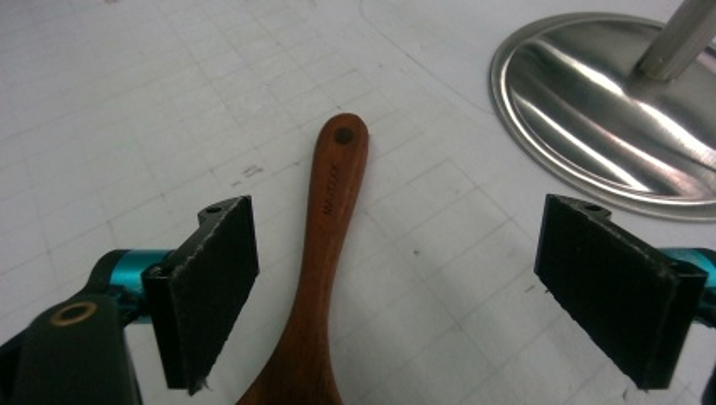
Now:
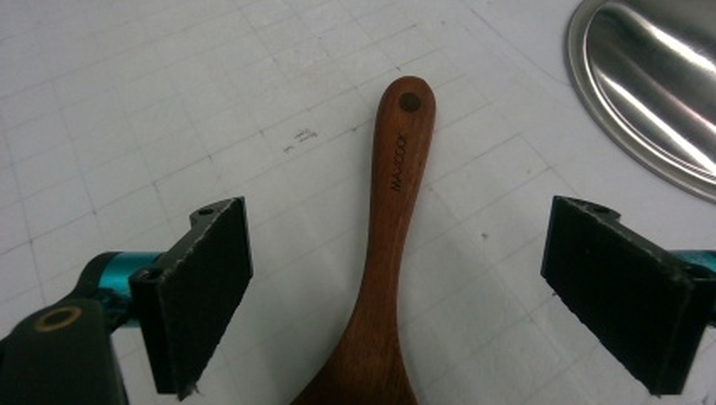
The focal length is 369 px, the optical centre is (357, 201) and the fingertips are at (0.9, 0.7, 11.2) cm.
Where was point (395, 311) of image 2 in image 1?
[326, 325]
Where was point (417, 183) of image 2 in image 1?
[350, 207]
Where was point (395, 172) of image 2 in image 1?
[328, 198]
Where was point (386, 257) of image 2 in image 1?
[317, 275]
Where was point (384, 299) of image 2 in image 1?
[313, 314]
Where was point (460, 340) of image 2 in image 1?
[393, 351]
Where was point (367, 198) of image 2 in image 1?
[306, 224]
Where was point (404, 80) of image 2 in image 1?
[340, 116]
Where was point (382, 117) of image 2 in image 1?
[318, 150]
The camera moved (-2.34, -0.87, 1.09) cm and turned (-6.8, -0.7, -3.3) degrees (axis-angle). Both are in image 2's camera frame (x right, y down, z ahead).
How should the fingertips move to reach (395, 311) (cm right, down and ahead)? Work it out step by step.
Match in image 1: (326, 325)
Lens distortion: small
Corrected for the turn = (326, 325) rotated by (6.8, 0.7, 3.3) degrees = (326, 276)
Parallax in x = 326 - 395 = -69 px
Pixels from centre = 326 - 357 = -31 px
Depth = (focal length · move right - pixels from centre · move ahead) / parallax = (369 · (-2.34) - (-31) · 1.09) / (-69) = (-863.46 - (-33.79)) / (-69) = -829.67 / (-69) = 12.0 cm
Right of the camera = (x - centre x) · depth / focal length = (395 - 357) · 12.0 / 369 = 1.2 cm
Down from the camera = (y - centre y) · depth / focal length = (311 - 201) · 12.0 / 369 = 3.6 cm
Offset = (right, down, depth) - fingertips = (1.2, 3.6, 12.0) - (0.9, 0.7, 11.2) = (0.3, 2.9, 0.8) cm
Between the fingers? no
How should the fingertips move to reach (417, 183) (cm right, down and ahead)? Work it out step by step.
Match in image 1: (350, 207)
Lens distortion: small
Corrected for the turn = (350, 207) rotated by (6.8, 0.7, 3.3) degrees = (355, 163)
Parallax in x = 355 - 417 = -62 px
Pixels from centre = 355 - 357 = -2 px
Depth = (focal length · move right - pixels from centre · move ahead) / parallax = (369 · (-2.34) - (-2) · 1.09) / (-62) = (-863.46 - (-2.18)) / (-62) = -861.28 / (-62) = 13.9 cm
Right of the camera = (x - centre x) · depth / focal length = (417 - 357) · 13.9 / 369 = 2.3 cm
Down from the camera = (y - centre y) · depth / focal length = (183 - 201) · 13.9 / 369 = -0.7 cm
Offset = (right, down, depth) - fingertips = (2.3, -0.7, 13.9) - (0.9, 0.7, 11.2) = (1.4, -1.4, 2.7) cm
Between the fingers? no
